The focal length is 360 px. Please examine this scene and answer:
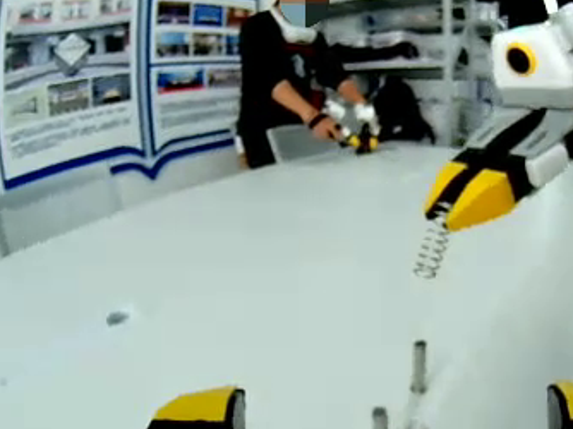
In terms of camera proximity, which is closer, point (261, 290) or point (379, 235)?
point (261, 290)

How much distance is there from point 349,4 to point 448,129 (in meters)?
1.345

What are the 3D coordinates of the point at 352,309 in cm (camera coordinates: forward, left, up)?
(44.7, -8.1, -12.1)

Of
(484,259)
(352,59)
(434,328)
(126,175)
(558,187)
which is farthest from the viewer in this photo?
(352,59)

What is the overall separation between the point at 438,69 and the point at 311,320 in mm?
2468

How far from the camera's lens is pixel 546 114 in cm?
21.6

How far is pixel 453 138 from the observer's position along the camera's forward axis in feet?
7.455

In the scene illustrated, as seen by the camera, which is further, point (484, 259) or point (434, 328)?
point (484, 259)

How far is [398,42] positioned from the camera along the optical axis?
2.258 m

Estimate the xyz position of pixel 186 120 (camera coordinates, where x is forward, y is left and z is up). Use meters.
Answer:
(2.394, 0.715, 0.624)

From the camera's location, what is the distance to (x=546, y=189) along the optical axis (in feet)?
2.814

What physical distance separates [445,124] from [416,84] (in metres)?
0.415

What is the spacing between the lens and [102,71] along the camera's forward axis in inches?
73.50

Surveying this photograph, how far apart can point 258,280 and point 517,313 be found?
0.372 m

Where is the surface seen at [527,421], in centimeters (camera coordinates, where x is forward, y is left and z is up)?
(22.5, -19.4, -18.3)

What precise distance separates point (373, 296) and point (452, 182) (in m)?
0.274

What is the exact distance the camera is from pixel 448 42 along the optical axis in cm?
190.8

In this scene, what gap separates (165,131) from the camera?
2291mm

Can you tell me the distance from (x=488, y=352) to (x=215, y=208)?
0.766m

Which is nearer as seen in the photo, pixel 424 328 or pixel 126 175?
pixel 424 328

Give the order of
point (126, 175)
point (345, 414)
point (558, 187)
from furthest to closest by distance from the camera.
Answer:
point (126, 175), point (558, 187), point (345, 414)

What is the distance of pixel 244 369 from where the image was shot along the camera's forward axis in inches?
14.31

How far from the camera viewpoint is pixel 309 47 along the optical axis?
146.3 cm
